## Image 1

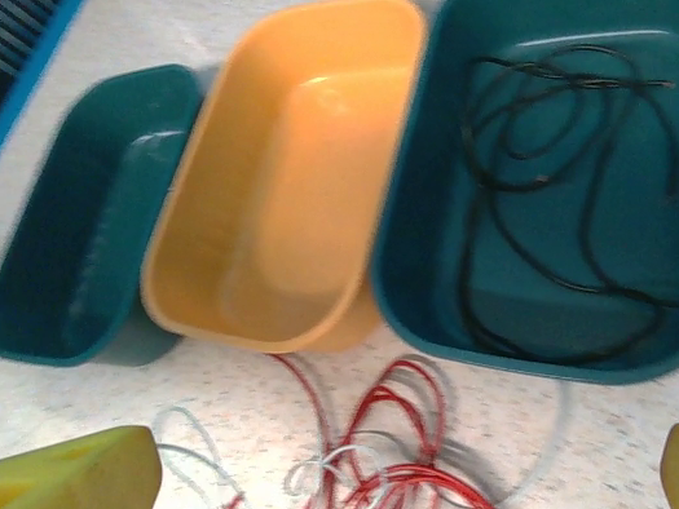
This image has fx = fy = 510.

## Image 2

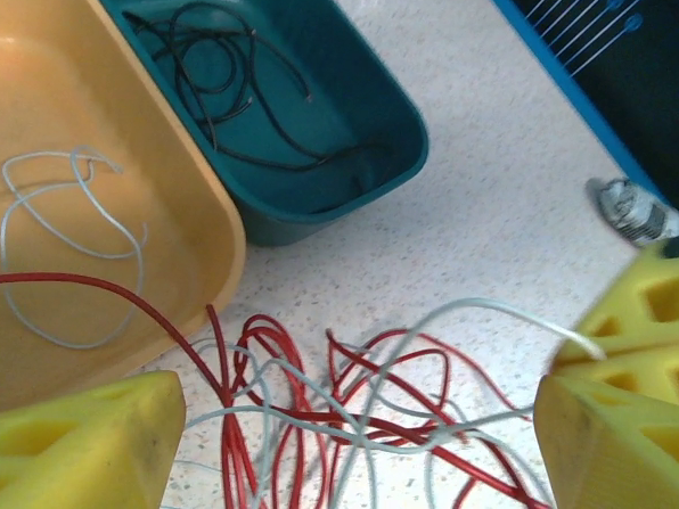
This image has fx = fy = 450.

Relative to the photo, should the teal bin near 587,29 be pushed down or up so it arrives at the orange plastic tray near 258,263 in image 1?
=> down
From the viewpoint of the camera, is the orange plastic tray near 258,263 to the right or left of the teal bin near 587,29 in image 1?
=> left
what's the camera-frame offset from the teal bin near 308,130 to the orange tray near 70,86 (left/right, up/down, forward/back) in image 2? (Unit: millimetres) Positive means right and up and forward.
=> [-145, 11, -75]
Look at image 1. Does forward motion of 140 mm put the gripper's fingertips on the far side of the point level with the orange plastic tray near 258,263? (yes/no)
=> No
